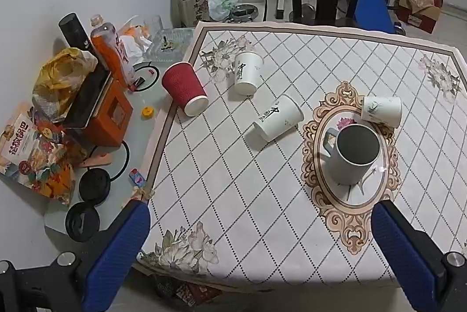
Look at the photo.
Which way does the large white paper cup at (282, 115) slide in the picture if it's pulled toward the tall white paper cup at (377, 109), right or left?
right

From the camera's view, the space between the tall white paper cup at (377, 109) and the red cup at (182, 83) lies on which side of the tall white paper cup at (377, 109), left or right?
left

Pushing the large white paper cup at (282, 115) away from the red cup at (182, 83): left or right, camera view?
right

